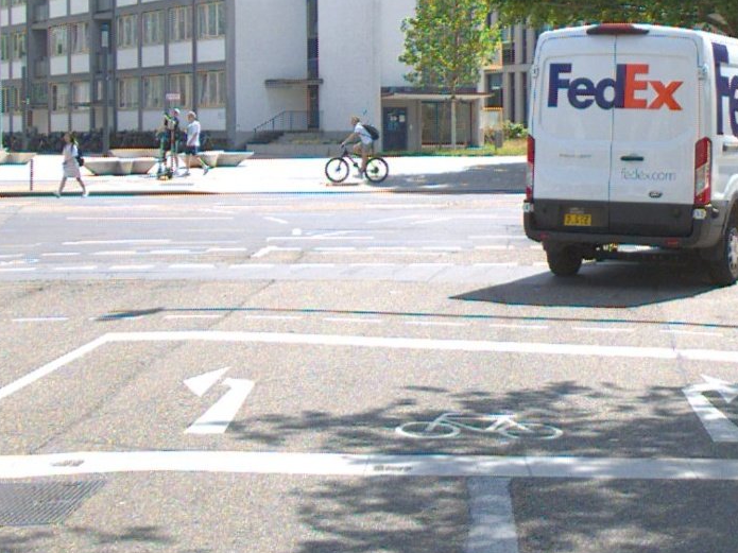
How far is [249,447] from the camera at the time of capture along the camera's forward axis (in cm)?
860

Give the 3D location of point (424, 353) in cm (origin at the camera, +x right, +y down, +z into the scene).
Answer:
(39, 52, 1216)

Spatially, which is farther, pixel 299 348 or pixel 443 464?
pixel 299 348

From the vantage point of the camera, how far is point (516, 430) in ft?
29.7

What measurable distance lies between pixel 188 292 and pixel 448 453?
899cm

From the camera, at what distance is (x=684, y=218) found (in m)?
16.5

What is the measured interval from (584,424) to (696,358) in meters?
2.87

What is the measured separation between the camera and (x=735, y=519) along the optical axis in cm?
704

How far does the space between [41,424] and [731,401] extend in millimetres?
3889

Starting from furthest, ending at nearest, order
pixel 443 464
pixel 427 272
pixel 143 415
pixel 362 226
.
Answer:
pixel 362 226, pixel 427 272, pixel 143 415, pixel 443 464

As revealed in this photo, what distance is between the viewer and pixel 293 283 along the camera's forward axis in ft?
57.8

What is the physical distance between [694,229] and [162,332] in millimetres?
5677

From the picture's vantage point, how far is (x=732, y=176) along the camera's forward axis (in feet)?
56.4

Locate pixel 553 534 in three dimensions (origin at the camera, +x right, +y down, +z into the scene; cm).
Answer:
(72, 96, 672)

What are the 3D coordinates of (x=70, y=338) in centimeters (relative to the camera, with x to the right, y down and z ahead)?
(-230, 44, 1355)

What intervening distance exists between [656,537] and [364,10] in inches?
2852

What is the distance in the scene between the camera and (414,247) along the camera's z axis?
874 inches

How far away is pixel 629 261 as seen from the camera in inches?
768

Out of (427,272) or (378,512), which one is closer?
(378,512)

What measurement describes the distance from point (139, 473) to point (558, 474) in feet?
6.24

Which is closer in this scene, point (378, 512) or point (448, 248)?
point (378, 512)

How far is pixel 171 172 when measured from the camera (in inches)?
1924

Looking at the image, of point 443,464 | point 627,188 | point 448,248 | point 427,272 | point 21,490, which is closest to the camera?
point 21,490
